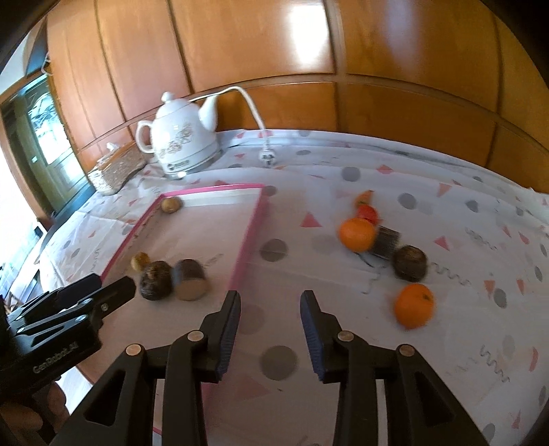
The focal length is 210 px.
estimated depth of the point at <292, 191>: 304 mm.
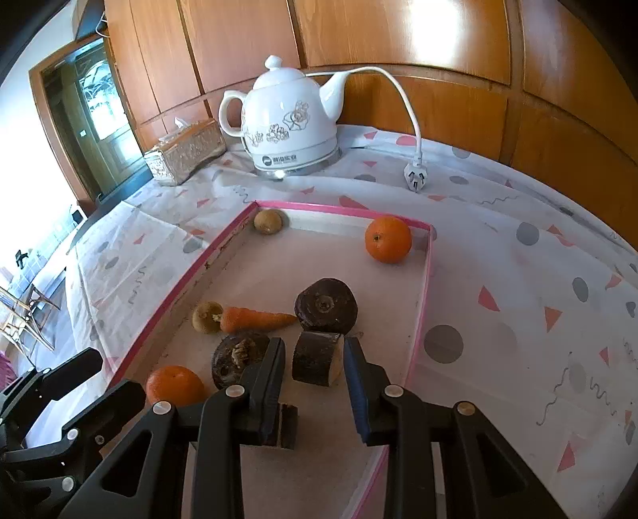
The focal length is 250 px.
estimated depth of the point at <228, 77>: 444 mm.
